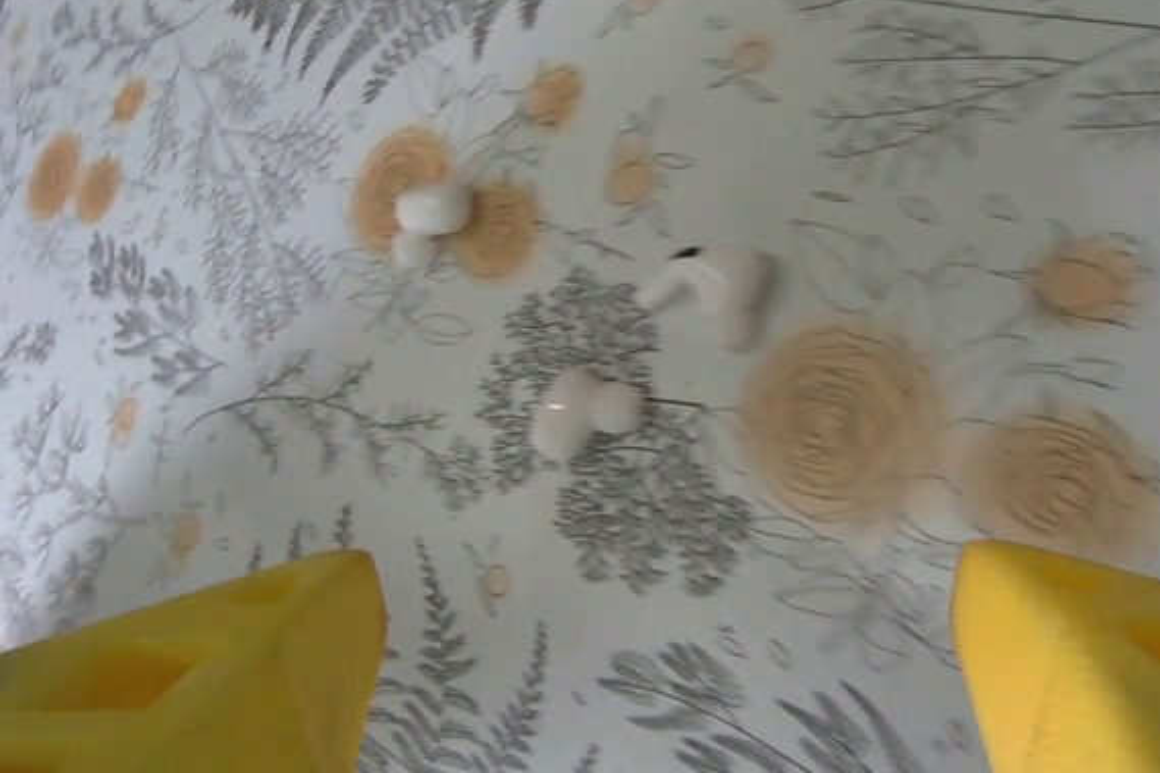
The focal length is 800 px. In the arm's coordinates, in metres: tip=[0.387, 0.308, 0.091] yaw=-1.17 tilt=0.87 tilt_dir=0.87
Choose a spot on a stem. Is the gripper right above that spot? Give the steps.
Stem: pixel (708, 288)
Going straight down, the gripper lands at: (844, 563)
Offset right in the image: about -0.022 m
Offset up in the image: about 0.057 m
Image right, in the arm's axes = (cos(yaw), sin(yaw)) = (cos(-1.17), sin(-1.17)) = (0.390, -0.921)
Image up, in the arm's axes = (-sin(yaw), cos(yaw)) = (0.921, 0.390)
Move = offset right * image right + offset up * image up = -0.022 * (0.390, -0.921) + 0.057 * (0.921, 0.390) = (0.044, 0.042) m
Target = tip + move = (0.387, 0.308) + (0.044, 0.042) = (0.431, 0.350) m
Distance to move = sqrt(0.044^2 + 0.042^2) = 0.061 m
Lined up (within 0.02 m)? 0.061 >= 0.02, so no
